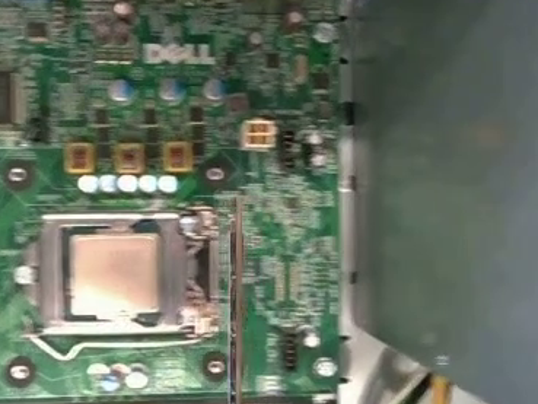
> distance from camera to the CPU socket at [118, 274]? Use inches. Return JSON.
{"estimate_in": 8.6}
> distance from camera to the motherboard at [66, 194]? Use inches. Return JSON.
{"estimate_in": 8.6}
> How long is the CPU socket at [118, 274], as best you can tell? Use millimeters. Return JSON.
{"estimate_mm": 68}
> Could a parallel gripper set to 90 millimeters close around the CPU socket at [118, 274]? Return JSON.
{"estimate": true}
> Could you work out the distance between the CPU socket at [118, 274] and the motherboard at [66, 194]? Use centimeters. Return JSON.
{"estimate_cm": 3.6}
